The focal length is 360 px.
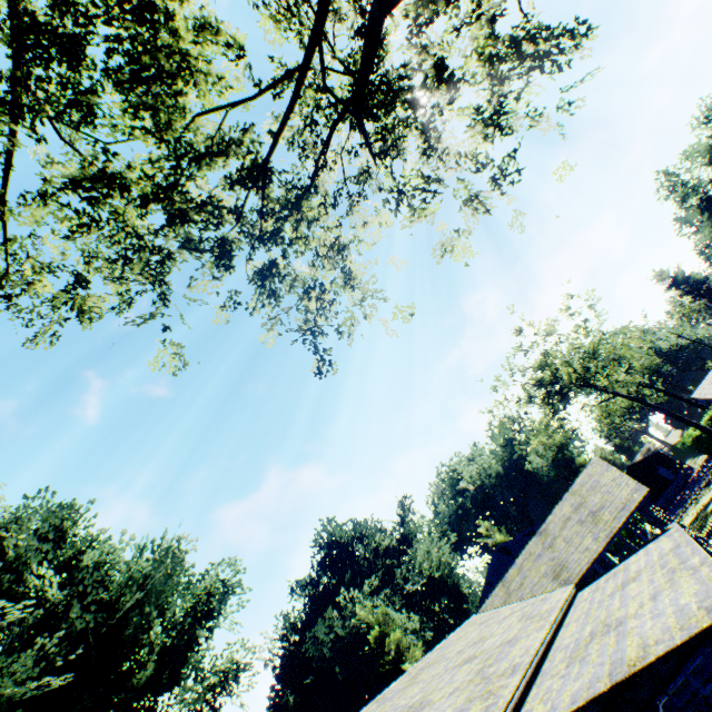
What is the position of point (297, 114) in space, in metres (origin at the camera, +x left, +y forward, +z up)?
(1.89, 11.49, 7.81)

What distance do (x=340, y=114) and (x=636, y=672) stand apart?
12486 millimetres

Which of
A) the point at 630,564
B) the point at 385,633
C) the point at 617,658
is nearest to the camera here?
the point at 617,658

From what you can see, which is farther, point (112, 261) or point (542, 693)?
point (112, 261)

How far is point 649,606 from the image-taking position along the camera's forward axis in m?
6.31

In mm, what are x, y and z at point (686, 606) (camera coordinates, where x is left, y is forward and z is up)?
(-4841, 5207, -3669)

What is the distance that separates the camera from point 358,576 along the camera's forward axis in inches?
1681

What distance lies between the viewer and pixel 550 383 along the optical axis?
132ft

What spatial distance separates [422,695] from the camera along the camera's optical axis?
919cm

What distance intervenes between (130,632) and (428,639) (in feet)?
95.2

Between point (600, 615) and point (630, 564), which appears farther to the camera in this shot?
point (630, 564)

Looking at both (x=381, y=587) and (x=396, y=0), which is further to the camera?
(x=381, y=587)

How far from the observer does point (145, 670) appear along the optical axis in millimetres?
27234

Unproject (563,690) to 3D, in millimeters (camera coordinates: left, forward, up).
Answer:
(-3301, 5664, -5319)

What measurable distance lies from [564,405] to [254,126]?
47834mm

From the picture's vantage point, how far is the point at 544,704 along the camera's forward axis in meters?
5.68

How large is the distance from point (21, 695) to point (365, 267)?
29.8 meters

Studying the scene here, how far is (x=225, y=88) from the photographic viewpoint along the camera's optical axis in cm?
883

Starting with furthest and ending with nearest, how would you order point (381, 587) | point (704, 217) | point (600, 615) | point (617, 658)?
point (704, 217)
point (381, 587)
point (600, 615)
point (617, 658)

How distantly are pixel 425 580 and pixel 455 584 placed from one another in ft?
18.1

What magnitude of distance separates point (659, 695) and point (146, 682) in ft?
113

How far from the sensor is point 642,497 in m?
12.4

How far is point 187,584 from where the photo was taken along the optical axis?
31859mm
